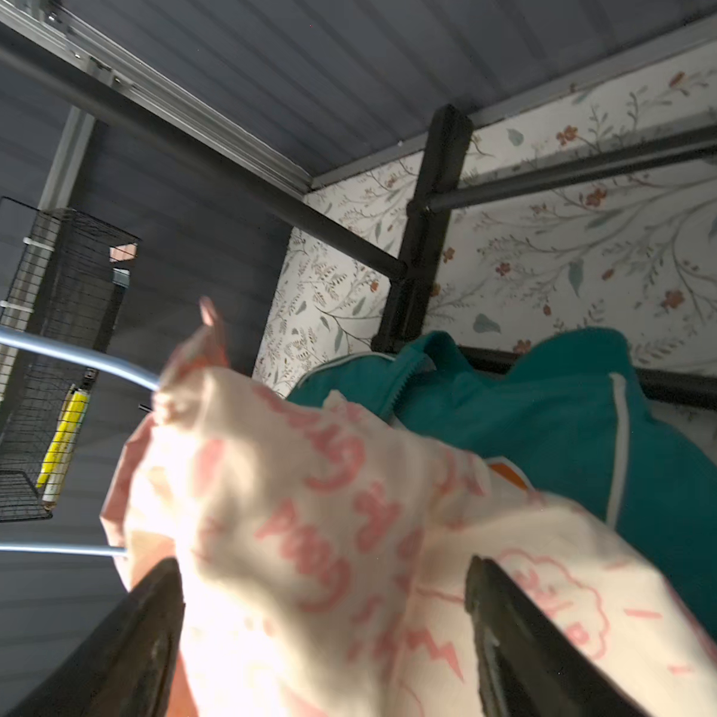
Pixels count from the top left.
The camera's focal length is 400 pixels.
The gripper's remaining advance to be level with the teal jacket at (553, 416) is 11cm.
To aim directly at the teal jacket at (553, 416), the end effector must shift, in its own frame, down.
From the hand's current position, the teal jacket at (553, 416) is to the right.
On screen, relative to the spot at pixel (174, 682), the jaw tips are higher.
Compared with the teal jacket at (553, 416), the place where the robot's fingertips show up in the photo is lower.
